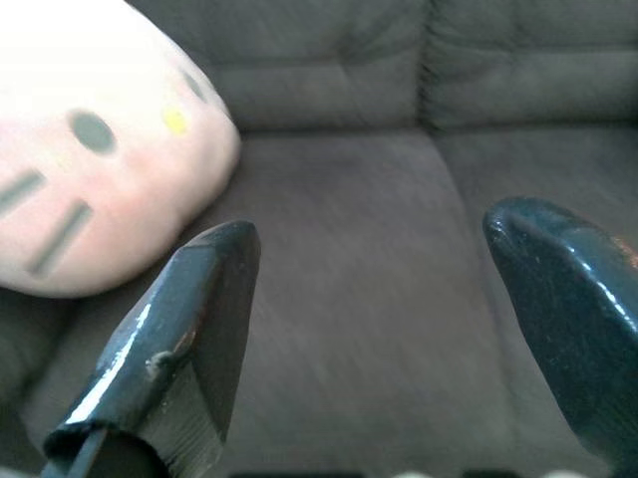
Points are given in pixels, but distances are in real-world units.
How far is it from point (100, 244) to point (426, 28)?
61.3 cm

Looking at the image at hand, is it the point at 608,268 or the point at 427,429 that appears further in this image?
the point at 427,429

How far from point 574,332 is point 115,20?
0.555 meters

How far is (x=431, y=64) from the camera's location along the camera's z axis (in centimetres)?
70.8

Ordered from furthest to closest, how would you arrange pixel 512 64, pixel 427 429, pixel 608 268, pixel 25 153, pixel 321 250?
pixel 512 64 > pixel 321 250 > pixel 427 429 > pixel 25 153 > pixel 608 268

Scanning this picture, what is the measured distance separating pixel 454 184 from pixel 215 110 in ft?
1.188

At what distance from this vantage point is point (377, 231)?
1.646 feet

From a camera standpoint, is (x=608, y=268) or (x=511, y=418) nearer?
(x=608, y=268)

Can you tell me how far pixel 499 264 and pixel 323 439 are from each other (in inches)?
14.38

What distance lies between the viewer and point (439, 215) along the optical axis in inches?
20.91

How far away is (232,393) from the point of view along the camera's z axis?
0.072m

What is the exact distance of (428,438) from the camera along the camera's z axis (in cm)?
39.8

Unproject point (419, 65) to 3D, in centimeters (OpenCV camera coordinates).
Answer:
(17.5, -29.8, 71.2)

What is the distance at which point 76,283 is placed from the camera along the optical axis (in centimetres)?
36.7

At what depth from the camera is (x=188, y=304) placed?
0.061 m

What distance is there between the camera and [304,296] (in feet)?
1.448

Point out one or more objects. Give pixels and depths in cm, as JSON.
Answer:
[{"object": "pillow", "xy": [90, 149], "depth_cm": 37.2}]

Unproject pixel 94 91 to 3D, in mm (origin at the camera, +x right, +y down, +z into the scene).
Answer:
(-219, -138, 390)
